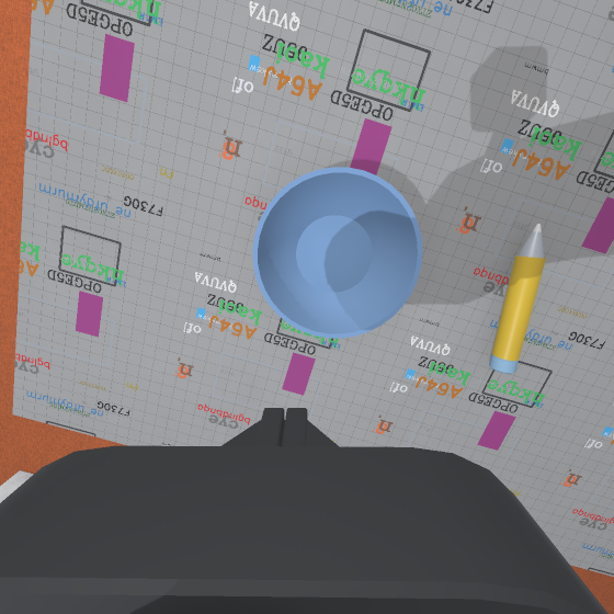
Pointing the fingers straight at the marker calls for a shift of 15.3 cm to the right and 2.5 cm up.
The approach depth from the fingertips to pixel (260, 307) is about 11.7 cm.
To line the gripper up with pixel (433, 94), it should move 8.8 cm to the right and 15.8 cm up.
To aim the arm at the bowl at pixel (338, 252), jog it 2.9 cm to the right and 5.9 cm up.
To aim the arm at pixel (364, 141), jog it 4.5 cm to the right and 13.1 cm up.
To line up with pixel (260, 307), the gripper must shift left.
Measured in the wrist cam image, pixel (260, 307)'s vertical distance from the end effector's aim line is 1.7 cm up.
